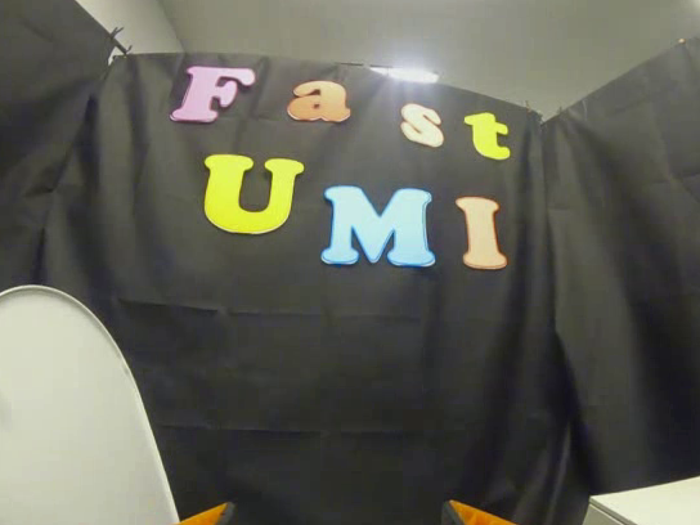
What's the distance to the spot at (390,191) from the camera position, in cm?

Roughly 149.3 centimeters from the viewpoint.

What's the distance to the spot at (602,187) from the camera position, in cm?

Roughly 133.3 centimeters from the viewpoint.

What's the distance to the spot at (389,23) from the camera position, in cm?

Roughly 245.9 centimeters from the viewpoint.

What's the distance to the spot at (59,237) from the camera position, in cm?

Roughly 106.3 centimeters from the viewpoint.

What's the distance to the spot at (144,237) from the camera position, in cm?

Roughly 118.4 centimeters from the viewpoint.

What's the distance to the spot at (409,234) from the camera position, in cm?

Roughly 144.3 centimeters from the viewpoint.

